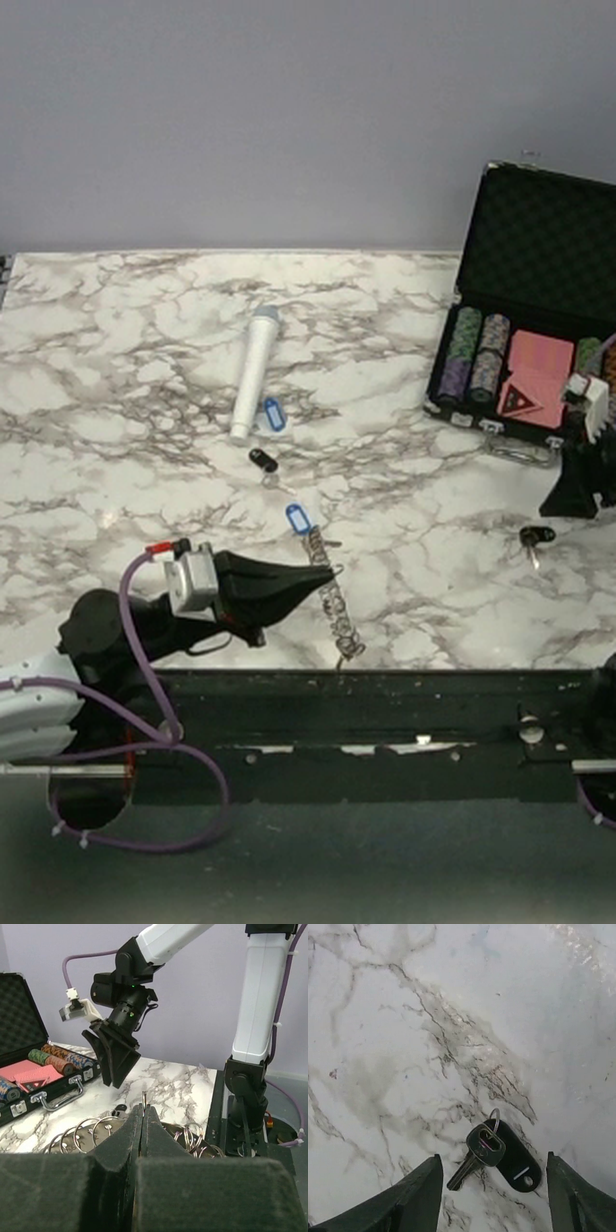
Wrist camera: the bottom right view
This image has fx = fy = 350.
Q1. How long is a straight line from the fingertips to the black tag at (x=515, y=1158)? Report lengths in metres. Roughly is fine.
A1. approx. 0.06 m

